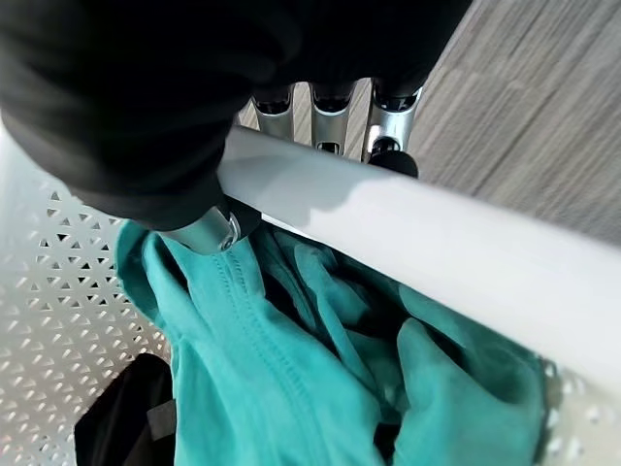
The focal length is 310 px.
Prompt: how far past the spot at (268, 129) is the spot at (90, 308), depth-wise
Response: ~0.108 m

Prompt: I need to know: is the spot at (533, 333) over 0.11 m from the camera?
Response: no

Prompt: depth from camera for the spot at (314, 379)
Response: ~0.101 m

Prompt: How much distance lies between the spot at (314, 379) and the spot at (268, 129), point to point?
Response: ~0.088 m

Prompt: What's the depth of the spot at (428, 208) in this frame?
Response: ~0.080 m

